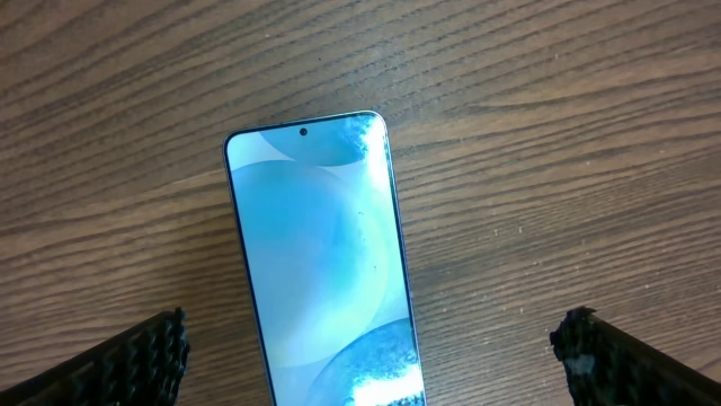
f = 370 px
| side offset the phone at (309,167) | 0.9 inches left |
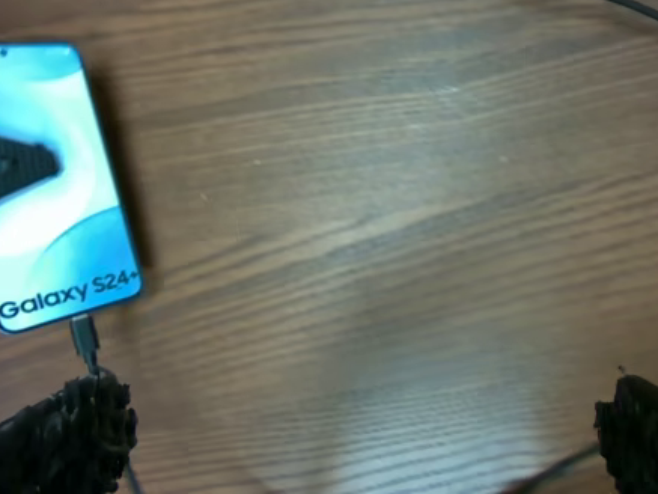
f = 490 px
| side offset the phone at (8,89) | 8.2 inches left |
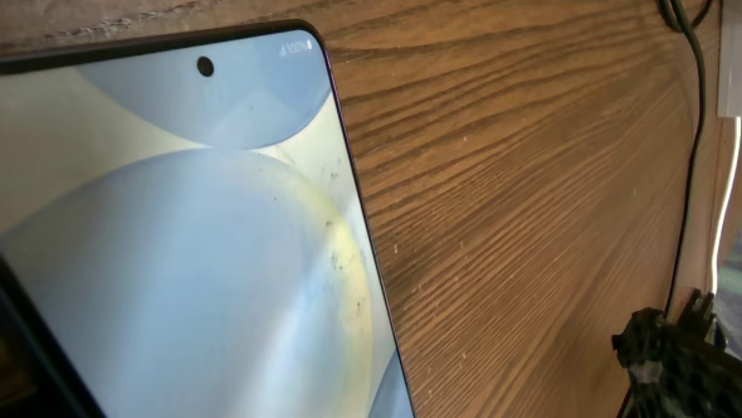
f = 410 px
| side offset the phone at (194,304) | 1.7 inches left |
